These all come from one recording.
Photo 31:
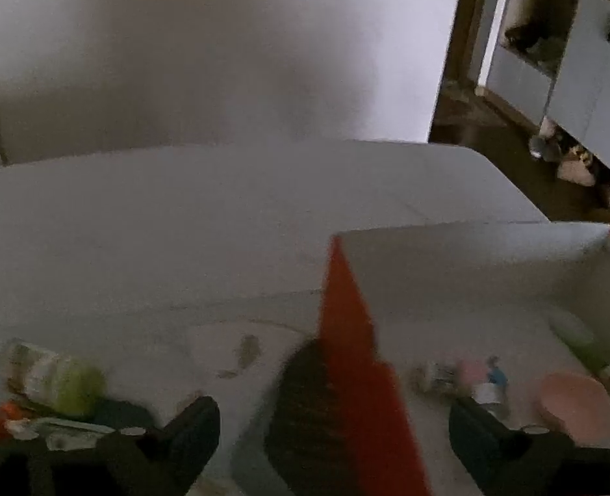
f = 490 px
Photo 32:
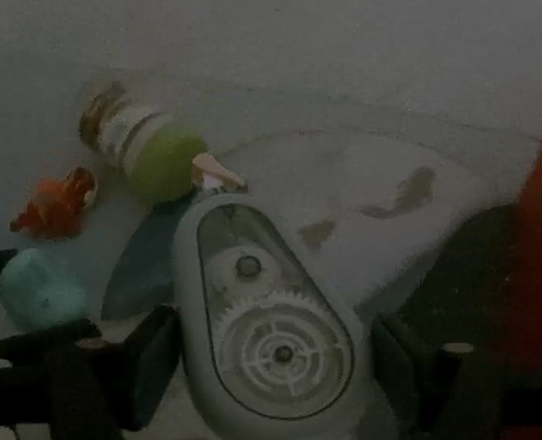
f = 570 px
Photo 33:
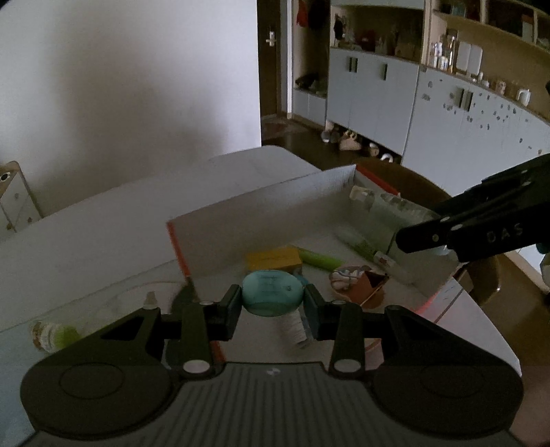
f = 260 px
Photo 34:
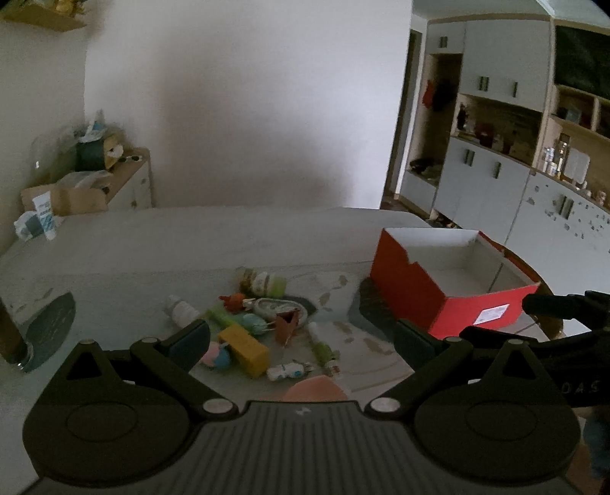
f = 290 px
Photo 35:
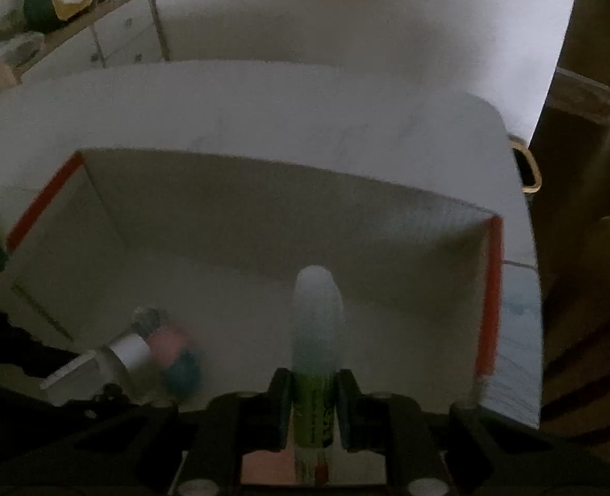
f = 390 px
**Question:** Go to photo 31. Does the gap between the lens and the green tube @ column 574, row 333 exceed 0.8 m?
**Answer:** Nope.

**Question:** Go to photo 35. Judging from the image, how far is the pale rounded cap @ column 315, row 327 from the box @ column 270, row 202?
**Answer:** Looks like 0.118 m.

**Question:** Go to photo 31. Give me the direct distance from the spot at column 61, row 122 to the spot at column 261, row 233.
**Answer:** Roughly 0.947 m.

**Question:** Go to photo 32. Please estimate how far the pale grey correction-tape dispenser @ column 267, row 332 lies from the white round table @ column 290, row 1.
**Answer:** roughly 0.338 m

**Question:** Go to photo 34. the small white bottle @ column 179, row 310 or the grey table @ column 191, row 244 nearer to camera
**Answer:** That's the small white bottle.

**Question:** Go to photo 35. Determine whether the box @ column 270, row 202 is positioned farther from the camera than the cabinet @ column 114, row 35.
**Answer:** Nope.

